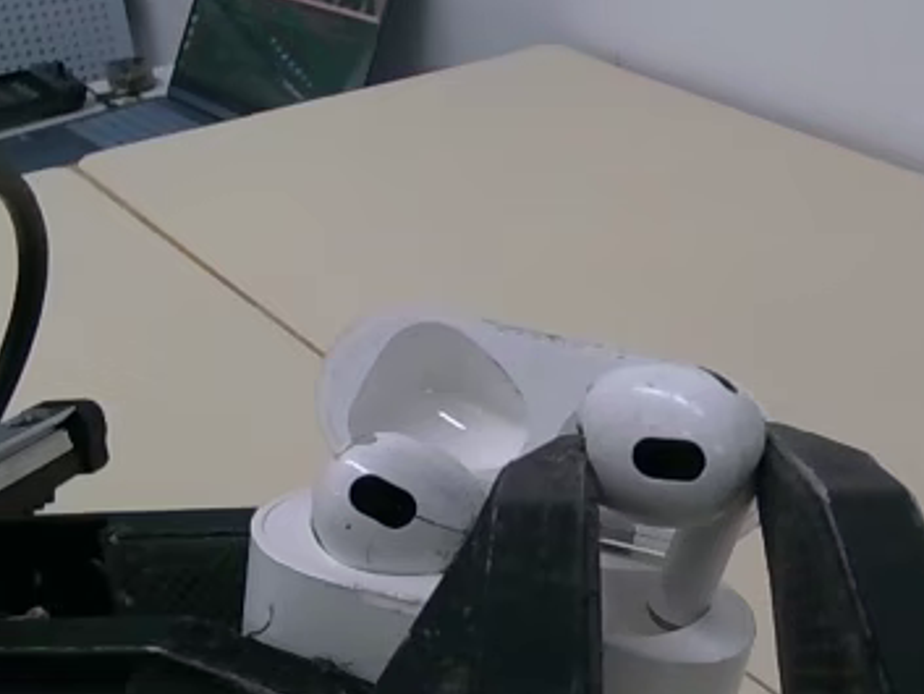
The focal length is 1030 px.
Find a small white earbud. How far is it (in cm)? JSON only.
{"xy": [396, 504], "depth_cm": 10.4}
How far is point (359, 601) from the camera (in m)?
0.10
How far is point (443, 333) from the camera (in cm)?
11.4
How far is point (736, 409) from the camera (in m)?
0.10
